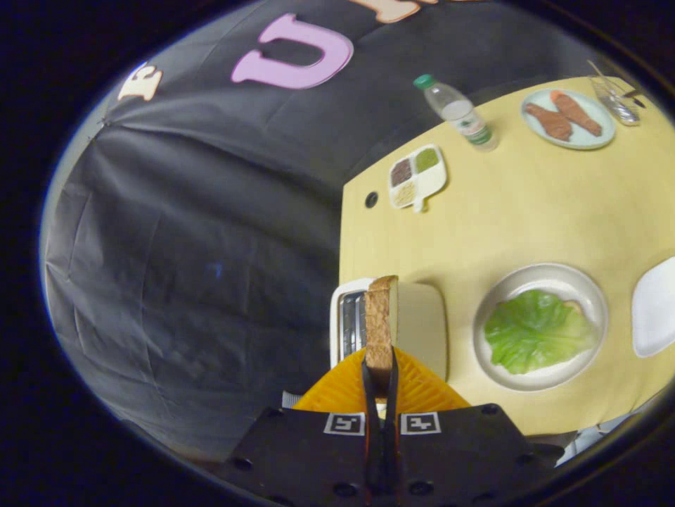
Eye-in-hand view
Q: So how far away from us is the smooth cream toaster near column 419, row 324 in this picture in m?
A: ~0.31 m.
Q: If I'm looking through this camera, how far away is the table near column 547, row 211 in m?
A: ~0.24 m.
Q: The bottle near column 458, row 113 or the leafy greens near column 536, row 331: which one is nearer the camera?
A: The leafy greens.
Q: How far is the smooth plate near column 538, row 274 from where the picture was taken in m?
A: ~0.23 m.
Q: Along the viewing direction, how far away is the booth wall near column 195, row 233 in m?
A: ~0.68 m.
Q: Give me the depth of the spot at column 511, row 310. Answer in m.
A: ~0.25 m.
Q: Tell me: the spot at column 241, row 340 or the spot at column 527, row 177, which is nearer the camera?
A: The spot at column 527, row 177.
